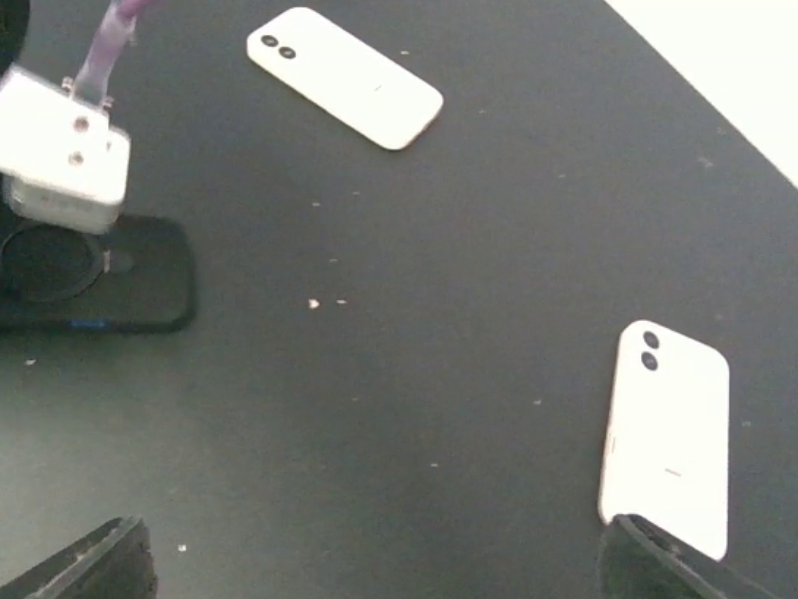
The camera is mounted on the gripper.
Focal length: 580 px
Sideways move to line up with the phone located at (322, 60), please.
=> 40 millimetres left.
From the tips of the fingers, how far forward along the approach axis is the phone located at (322, 60)?
=> About 428 millimetres.
What is the up/down distance the TCP must travel in the tool frame to align with the phone located at (322, 60)?
=> 78 millimetres up.
